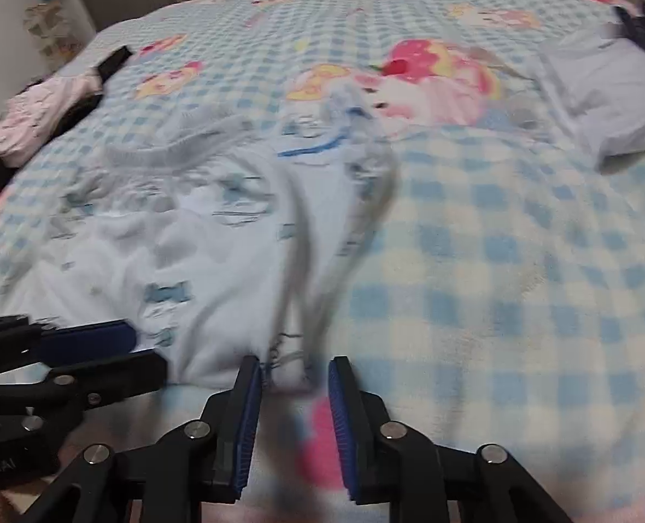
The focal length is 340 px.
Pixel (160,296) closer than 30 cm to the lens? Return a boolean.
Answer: true
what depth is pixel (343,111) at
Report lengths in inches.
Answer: 7.0
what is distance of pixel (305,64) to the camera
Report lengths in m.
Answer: 0.311
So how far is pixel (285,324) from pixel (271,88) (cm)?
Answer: 25.2
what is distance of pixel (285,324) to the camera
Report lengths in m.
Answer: 0.127
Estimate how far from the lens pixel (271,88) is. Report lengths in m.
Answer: 0.290
